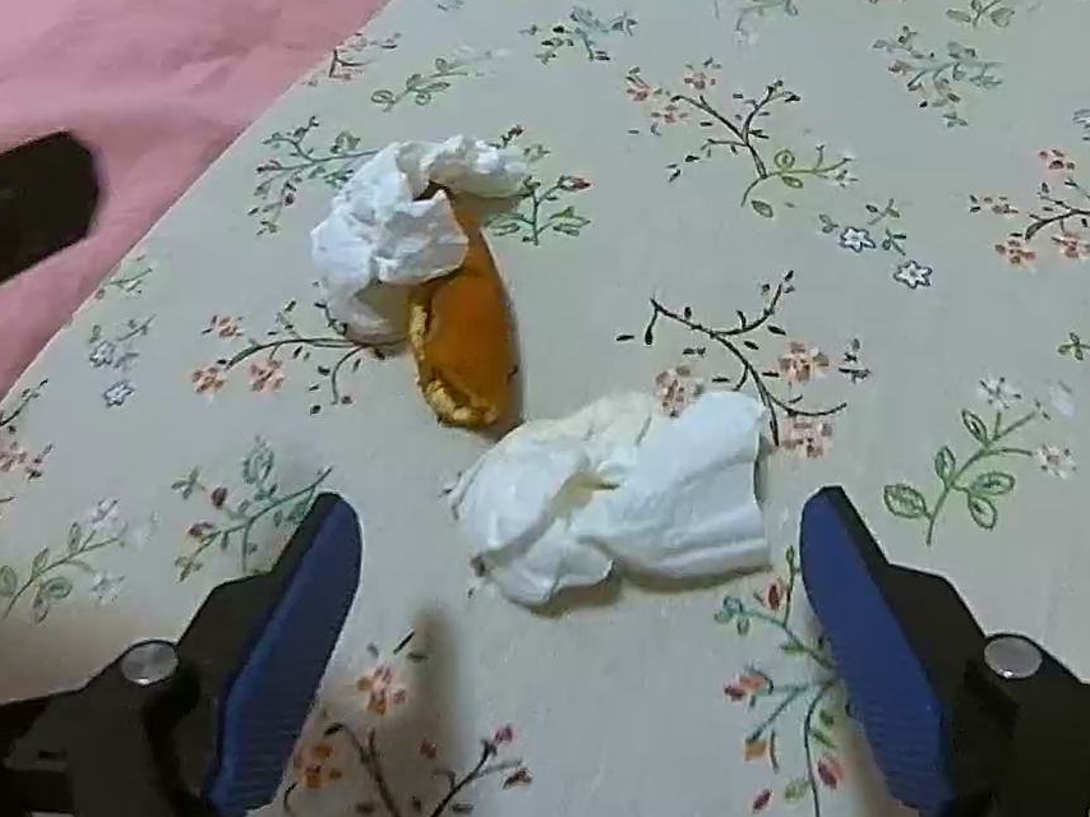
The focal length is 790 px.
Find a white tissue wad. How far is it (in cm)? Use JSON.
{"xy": [384, 239], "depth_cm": 18.6}
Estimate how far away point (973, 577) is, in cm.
13.5
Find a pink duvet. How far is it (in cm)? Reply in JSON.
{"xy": [149, 14], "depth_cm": 29.0}
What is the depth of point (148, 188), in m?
0.257
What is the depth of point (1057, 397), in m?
0.156
